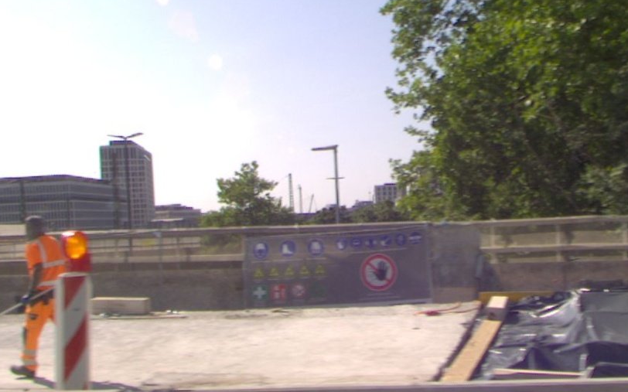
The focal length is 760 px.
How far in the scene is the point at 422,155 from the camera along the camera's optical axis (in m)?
20.0

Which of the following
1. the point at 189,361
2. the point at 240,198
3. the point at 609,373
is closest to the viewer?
the point at 609,373

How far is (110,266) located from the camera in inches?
574

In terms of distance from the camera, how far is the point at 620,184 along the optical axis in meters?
14.6

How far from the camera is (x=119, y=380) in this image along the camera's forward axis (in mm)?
8392

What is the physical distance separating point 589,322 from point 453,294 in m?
5.04

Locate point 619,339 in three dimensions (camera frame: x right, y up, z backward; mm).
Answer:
(3512, -1582, -8422)

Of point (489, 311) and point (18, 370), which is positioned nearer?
point (18, 370)

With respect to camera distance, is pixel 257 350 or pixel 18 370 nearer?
pixel 18 370

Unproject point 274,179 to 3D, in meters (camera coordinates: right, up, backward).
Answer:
(-3.06, 1.21, -60.45)

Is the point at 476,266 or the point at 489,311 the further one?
the point at 476,266

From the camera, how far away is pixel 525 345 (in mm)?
9281

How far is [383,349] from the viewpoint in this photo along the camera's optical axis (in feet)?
30.6

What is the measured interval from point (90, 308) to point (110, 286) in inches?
351

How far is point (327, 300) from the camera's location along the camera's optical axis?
14.0 m

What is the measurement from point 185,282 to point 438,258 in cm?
478

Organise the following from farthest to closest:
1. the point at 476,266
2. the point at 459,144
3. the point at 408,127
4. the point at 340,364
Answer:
the point at 408,127, the point at 459,144, the point at 476,266, the point at 340,364

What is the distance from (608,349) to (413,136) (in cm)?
1285

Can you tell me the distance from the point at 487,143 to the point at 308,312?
678 centimetres

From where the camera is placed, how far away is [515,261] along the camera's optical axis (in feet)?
45.8

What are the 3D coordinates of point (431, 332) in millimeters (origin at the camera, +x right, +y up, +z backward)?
(1622, -1804, -10309)

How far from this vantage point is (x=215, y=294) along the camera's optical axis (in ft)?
47.1

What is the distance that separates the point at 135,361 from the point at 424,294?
20.1ft
